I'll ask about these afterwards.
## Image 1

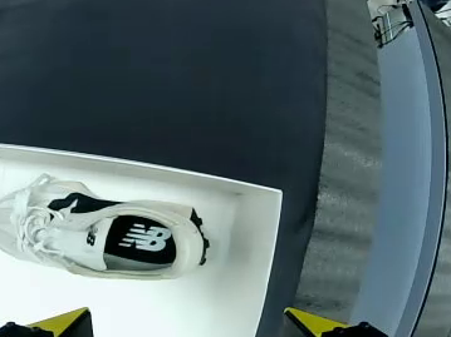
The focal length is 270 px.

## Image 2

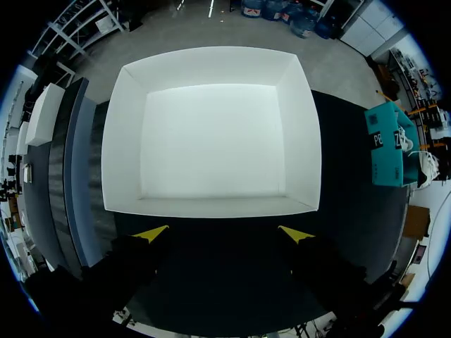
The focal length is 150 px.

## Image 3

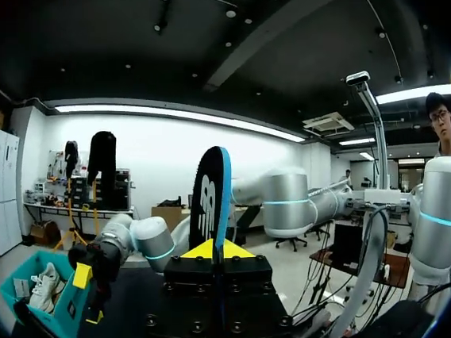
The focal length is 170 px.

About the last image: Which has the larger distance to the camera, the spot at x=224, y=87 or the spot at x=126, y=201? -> the spot at x=224, y=87
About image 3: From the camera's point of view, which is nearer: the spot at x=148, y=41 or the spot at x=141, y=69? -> the spot at x=148, y=41
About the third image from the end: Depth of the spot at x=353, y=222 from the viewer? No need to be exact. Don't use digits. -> thirty-nine centimetres
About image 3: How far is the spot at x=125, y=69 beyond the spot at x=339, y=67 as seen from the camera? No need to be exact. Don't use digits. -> thirty-seven centimetres
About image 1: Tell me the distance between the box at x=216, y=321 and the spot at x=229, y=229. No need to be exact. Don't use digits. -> thirteen centimetres
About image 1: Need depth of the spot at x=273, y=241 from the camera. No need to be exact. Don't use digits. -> twenty-one centimetres
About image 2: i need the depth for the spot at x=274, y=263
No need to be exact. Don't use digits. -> thirty-five centimetres
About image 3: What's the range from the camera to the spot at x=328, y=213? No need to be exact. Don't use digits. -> forty-five centimetres
